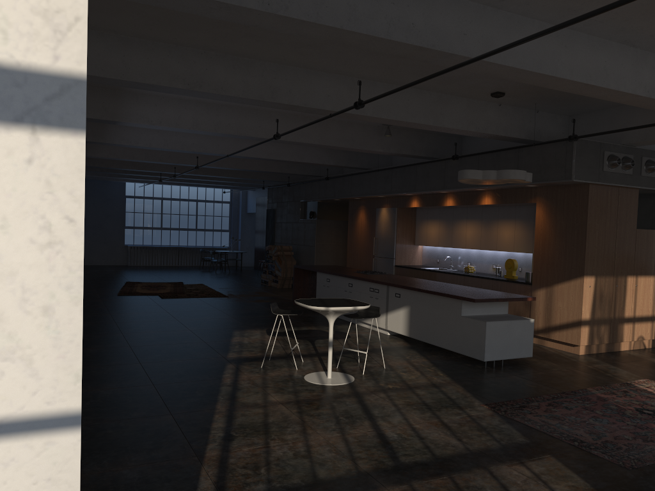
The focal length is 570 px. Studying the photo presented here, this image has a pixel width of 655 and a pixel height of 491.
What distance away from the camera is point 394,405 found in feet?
19.8

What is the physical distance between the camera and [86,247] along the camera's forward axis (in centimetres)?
2359

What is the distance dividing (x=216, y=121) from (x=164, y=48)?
10.6 ft

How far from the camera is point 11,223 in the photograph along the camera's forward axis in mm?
1126

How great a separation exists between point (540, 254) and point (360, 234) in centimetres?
643

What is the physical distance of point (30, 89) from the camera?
3.70ft

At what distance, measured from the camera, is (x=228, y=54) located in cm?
703

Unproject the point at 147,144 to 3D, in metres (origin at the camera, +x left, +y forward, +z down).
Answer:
(4.37, 12.13, -2.42)

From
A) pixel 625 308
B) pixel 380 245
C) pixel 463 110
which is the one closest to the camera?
pixel 463 110

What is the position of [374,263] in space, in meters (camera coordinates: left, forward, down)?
(-0.59, 14.58, 0.15)

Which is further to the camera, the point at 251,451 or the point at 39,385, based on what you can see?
the point at 251,451

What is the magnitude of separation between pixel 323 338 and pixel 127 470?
5519mm

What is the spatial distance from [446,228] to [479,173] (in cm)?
469

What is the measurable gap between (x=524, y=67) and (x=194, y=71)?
386cm

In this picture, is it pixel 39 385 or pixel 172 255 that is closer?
pixel 39 385

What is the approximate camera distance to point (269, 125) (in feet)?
34.0

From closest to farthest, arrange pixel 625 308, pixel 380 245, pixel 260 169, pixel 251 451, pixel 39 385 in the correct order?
pixel 39 385 < pixel 251 451 < pixel 625 308 < pixel 380 245 < pixel 260 169

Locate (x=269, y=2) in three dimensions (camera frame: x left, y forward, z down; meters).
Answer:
(0.62, 4.30, -1.94)

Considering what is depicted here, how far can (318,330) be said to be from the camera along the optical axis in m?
10.3

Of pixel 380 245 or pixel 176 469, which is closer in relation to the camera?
pixel 176 469

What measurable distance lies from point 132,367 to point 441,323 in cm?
442

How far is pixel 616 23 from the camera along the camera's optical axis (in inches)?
220

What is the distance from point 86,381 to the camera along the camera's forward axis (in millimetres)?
6481
